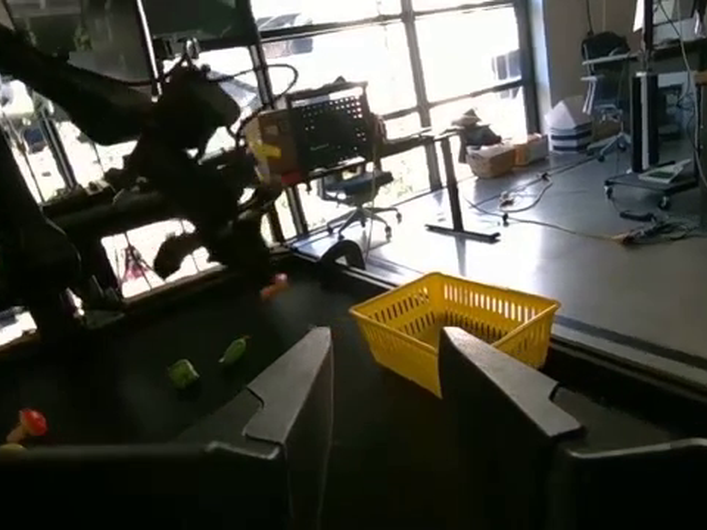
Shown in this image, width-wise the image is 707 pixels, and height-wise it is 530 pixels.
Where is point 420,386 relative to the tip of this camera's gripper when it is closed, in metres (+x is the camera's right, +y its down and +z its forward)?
(0.048, 0.087, 0.307)

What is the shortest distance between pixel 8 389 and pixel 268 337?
342 mm

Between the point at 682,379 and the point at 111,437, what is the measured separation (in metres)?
0.470

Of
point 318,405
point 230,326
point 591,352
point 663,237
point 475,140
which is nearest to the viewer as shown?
point 318,405

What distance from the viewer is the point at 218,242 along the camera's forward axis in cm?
51.0

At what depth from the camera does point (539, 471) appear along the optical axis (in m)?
0.064

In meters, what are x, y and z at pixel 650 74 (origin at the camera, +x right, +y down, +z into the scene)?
(2.142, -1.378, 3.432)

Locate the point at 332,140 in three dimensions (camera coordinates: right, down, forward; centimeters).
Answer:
(-13.4, -78.5, 301.9)

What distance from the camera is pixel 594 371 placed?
364mm

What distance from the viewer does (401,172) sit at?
177.24 inches

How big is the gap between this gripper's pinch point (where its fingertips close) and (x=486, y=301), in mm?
353

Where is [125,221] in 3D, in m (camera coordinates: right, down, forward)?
(-0.592, -0.113, 1.238)

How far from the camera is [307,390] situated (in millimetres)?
73

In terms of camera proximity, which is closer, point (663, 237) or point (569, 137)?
point (663, 237)

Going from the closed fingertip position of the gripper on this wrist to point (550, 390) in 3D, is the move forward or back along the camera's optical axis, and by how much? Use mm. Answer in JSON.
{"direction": "back", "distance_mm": 36}

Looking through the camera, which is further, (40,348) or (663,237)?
(663,237)

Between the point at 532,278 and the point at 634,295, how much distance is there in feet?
1.817

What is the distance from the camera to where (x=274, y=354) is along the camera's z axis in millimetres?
526

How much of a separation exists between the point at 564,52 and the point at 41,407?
18.907 ft

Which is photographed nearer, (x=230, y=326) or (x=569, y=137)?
(x=230, y=326)

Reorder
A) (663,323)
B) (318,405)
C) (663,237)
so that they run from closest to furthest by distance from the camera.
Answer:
1. (318,405)
2. (663,323)
3. (663,237)

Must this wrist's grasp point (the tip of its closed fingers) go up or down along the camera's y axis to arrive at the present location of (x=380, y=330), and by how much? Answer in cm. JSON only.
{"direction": "down", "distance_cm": 3.9}

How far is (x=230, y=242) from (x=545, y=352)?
0.334m

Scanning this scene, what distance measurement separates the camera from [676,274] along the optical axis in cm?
240.5

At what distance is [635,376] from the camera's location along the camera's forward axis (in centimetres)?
34.4

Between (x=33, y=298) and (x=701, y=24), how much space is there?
3.851m

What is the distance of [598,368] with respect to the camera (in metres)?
0.361
